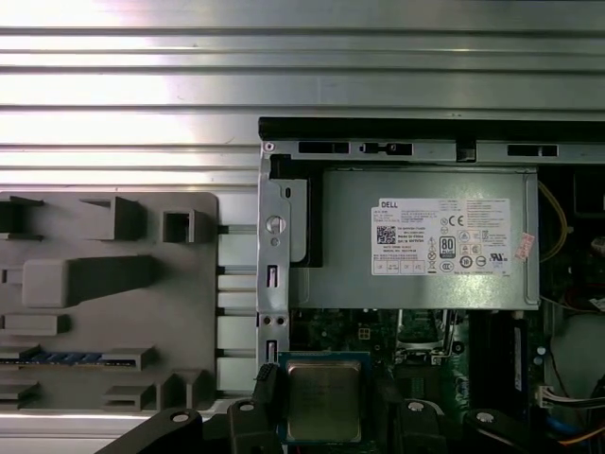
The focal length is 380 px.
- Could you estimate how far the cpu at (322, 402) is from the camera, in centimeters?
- I'd say 14.6 cm.
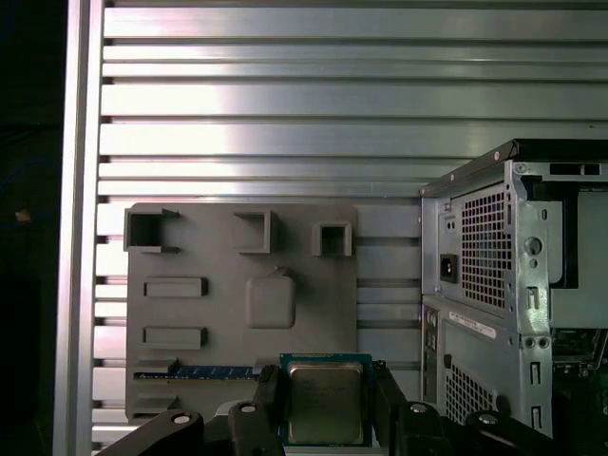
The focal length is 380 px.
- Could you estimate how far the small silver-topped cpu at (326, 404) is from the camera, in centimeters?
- I'd say 14.7 cm.
